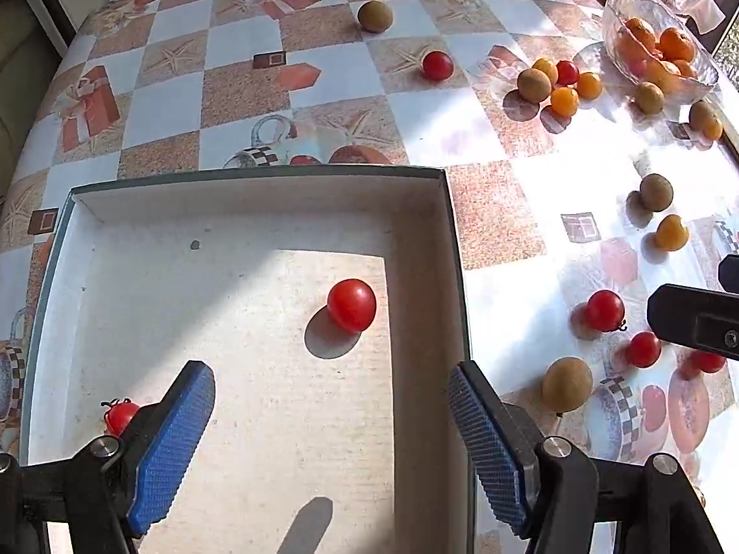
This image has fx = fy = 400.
Operator: How wide must the gripper open to fit around the red tomato at (350, 299) in millimetres? Format: JSON
Robot: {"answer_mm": 22}
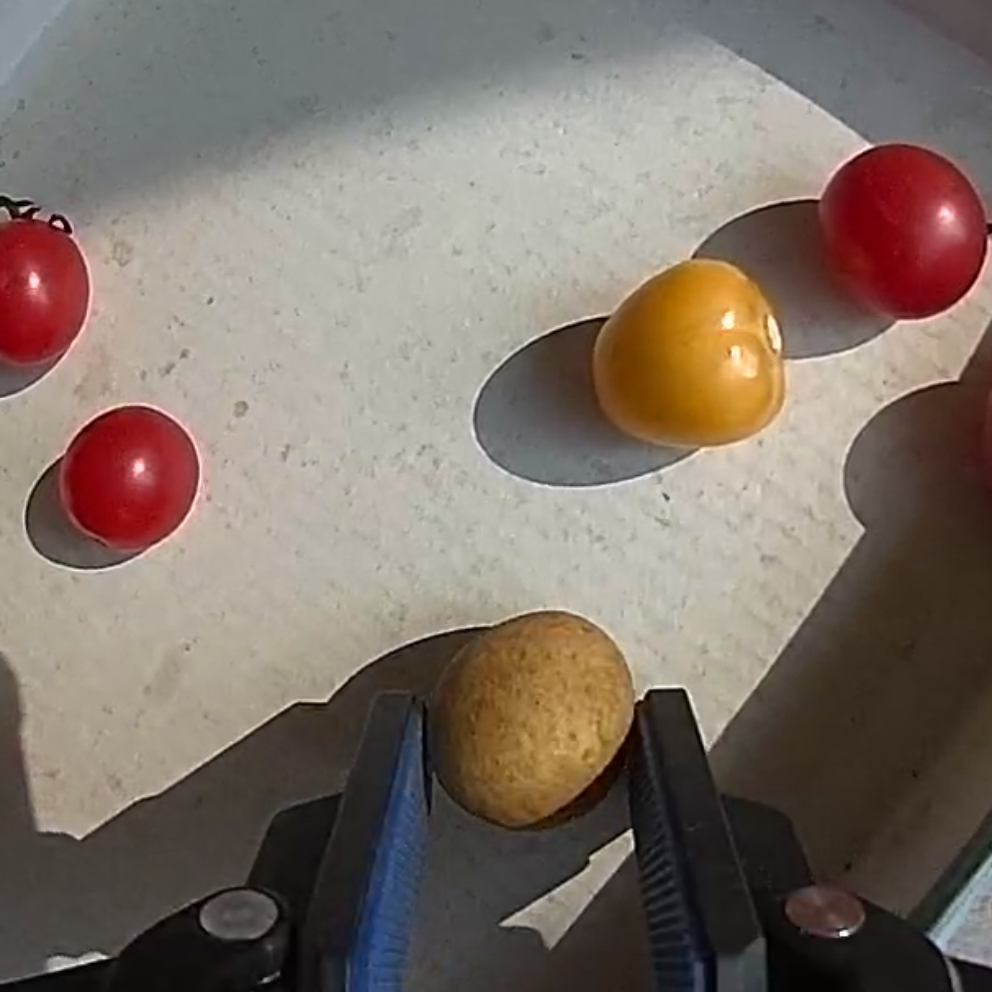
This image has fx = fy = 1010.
Operator: How wide must the gripper open to fit around the yellow tomato at (689, 354) in millimetres? Format: JSON
Robot: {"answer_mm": 23}
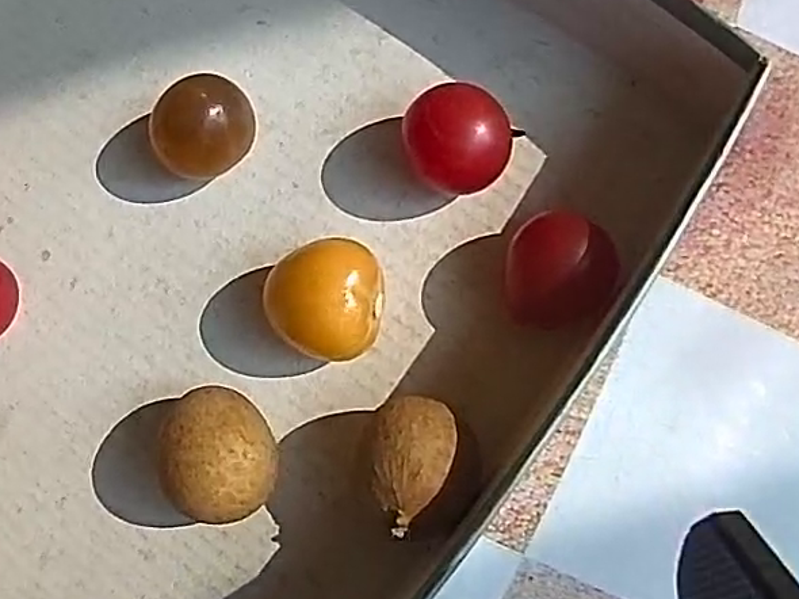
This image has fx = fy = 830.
Operator: How wide must the gripper open to fit around the dark brown-yellow fruit at (216, 457) in millimetres? Format: JSON
Robot: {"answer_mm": 23}
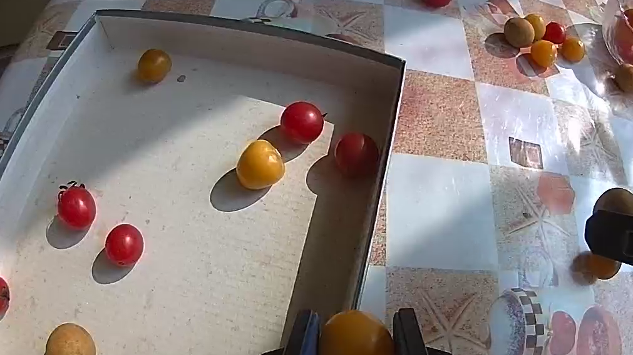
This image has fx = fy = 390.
Operator: How wide must the gripper open to fit around the yellow fruit at (260, 164) in millimetres? Format: JSON
Robot: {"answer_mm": 24}
